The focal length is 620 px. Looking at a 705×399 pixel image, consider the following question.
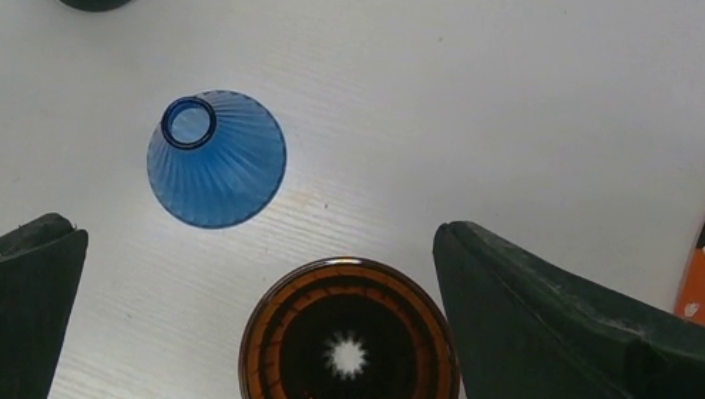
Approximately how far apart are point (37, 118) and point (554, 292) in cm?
40.7

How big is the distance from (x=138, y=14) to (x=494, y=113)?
0.26m

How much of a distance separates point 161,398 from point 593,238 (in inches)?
11.20

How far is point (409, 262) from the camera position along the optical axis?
0.40m

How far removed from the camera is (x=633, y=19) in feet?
1.41

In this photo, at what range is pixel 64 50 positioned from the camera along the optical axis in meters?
0.42

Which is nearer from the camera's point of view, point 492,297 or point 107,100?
point 492,297

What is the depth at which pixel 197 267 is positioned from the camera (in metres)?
0.40

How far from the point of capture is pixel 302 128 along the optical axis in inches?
16.23

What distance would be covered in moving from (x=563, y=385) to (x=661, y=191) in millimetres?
354

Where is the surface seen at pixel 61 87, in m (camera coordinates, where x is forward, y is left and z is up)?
(0.414, 0.209, 0.080)

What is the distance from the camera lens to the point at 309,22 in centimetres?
42.6

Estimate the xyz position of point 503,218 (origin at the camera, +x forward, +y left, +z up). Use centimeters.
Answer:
(40.4, -9.3, -1.1)

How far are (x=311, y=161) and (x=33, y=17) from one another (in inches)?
9.37

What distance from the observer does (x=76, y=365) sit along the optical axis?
0.38m

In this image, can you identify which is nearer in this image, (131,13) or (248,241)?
(248,241)

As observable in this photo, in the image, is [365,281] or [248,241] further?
[248,241]

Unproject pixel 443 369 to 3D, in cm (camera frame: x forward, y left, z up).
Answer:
(31.4, -4.3, -8.2)

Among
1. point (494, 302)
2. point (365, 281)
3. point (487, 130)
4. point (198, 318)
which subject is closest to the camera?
point (494, 302)

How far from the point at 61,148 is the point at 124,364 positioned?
0.15 metres

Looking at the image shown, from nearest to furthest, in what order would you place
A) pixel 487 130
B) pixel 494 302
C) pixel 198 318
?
pixel 494 302
pixel 198 318
pixel 487 130

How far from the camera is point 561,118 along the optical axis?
1.366ft

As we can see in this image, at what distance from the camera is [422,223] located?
0.40 m
